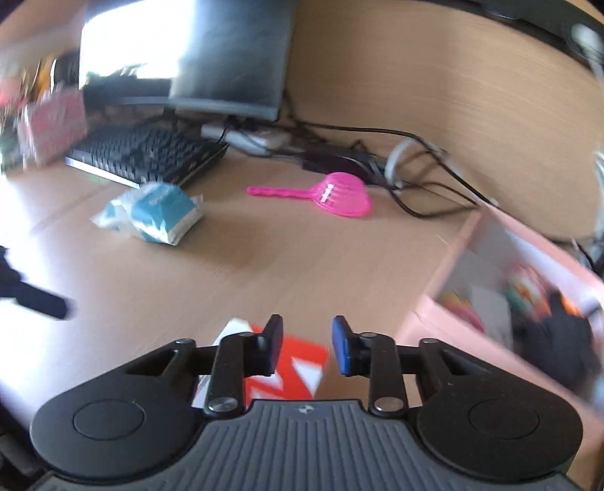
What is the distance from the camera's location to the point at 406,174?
15.83 inches

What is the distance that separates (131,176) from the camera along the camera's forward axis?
34.7 centimetres

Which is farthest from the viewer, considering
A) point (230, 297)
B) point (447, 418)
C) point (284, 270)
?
point (284, 270)

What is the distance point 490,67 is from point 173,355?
440 mm

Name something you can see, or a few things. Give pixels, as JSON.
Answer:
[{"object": "packet", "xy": [298, 362]}]

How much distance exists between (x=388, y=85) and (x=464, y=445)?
1.430 ft

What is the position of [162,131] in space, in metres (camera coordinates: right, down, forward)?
(-0.256, -0.227, 0.421)

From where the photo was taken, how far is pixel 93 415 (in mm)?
43

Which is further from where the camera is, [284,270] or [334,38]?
[334,38]

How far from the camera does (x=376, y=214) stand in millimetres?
343

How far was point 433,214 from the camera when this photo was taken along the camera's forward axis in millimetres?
347

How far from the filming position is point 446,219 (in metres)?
0.350

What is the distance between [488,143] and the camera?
0.314 m

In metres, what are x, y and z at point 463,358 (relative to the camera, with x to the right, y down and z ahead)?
(0.049, 0.031, 0.074)

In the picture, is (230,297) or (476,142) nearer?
(230,297)

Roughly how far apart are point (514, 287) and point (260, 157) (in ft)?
1.358

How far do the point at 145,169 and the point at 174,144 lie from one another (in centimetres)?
7.0

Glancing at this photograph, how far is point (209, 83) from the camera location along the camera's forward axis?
0.358 m
